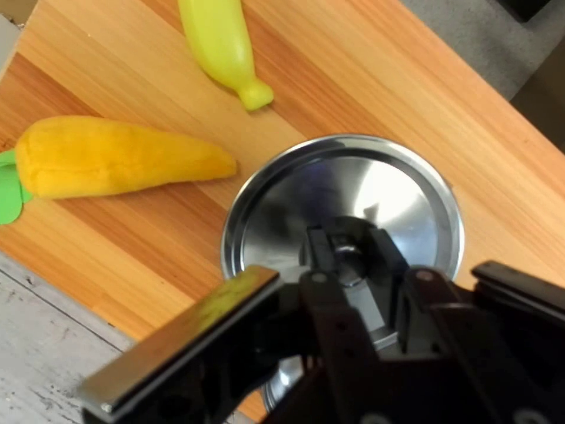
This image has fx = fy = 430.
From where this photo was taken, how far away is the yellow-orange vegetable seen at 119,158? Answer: Estimated at 20.9 cm.
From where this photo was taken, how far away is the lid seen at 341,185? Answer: Estimated at 17.5 cm.
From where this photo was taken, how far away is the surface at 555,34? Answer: Estimated at 73.7 cm.
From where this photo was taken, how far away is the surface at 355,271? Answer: Estimated at 16.6 cm.
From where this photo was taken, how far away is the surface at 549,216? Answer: Estimated at 24.1 cm.
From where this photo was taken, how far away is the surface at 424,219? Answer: Estimated at 18.0 cm.
